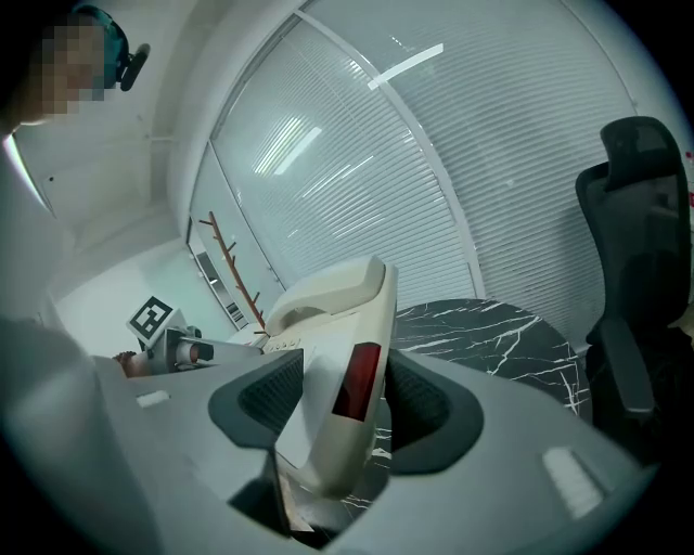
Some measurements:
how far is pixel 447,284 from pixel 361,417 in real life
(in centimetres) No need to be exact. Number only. 73
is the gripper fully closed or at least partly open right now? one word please open
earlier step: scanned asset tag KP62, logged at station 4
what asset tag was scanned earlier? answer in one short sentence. the asset tag scanned was KP62.
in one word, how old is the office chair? unknown
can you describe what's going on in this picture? a gripper is holding a cream-coloured desk phone over a round black table with white marbling. there's an office chair on the right, a glass wall with blinds behind, and a wooden coat stand further back. part of a person wearing something teal on their head shows at the top left, with their face blurred out.
